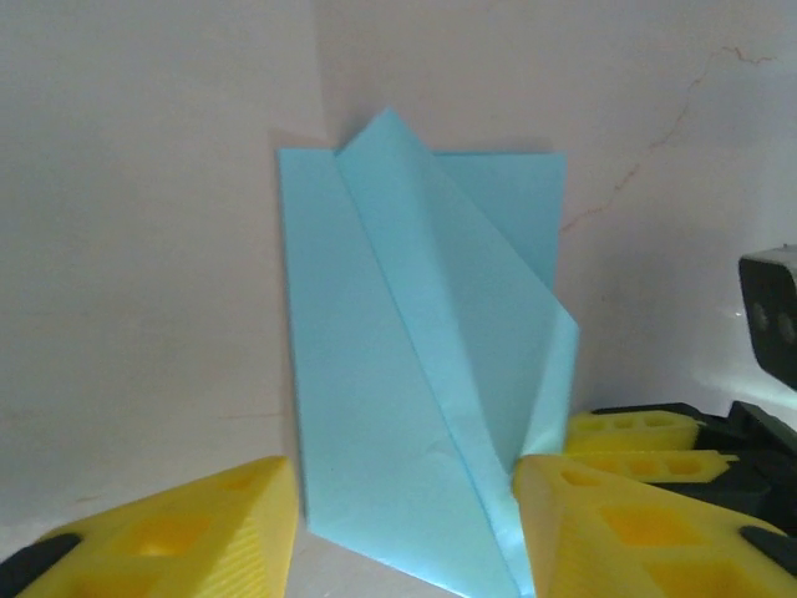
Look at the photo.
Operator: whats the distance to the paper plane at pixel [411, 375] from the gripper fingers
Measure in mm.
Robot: 51 mm.
